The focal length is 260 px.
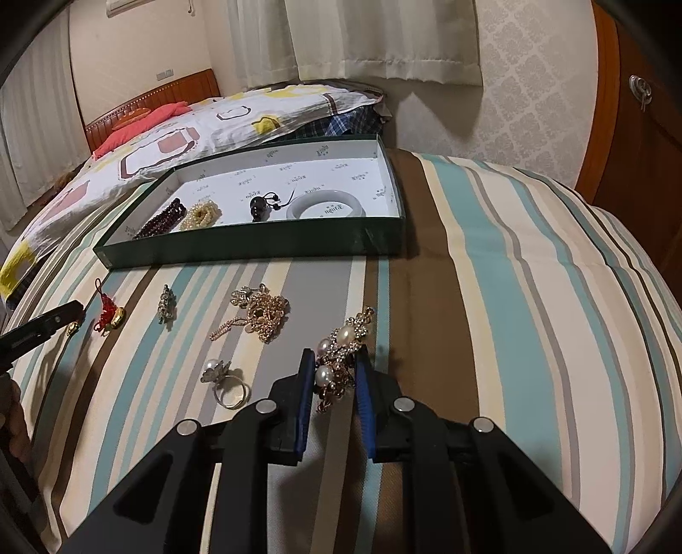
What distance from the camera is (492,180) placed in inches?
10.34

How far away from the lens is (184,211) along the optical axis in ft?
0.89

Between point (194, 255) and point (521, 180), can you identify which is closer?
point (194, 255)

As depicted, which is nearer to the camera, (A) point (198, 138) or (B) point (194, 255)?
(B) point (194, 255)

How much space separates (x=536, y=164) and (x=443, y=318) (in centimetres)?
70.0

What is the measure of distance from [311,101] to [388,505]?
0.92 m

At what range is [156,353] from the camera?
0.488ft

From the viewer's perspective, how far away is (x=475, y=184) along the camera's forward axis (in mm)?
257

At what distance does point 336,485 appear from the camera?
0.10 m

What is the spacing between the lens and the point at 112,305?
0.573 ft

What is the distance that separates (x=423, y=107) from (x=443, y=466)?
3.083 feet

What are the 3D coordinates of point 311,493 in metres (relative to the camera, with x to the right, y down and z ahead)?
(-0.010, 0.092, 0.092)

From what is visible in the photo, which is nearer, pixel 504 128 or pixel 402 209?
pixel 402 209

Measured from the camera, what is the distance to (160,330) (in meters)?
0.16

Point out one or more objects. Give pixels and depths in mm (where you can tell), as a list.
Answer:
- pale jade bangle (326, 205)
- pearl bracelet (200, 215)
- black bead pendant (258, 205): 238 mm
- patterned quilt (171, 137): 583 mm
- wooden door (640, 141)
- dark red bead bracelet (160, 224)

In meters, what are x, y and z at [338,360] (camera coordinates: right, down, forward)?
(0.002, 0.030, 0.112)

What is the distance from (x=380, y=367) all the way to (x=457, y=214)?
0.17 meters

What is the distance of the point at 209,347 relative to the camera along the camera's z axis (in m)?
0.15
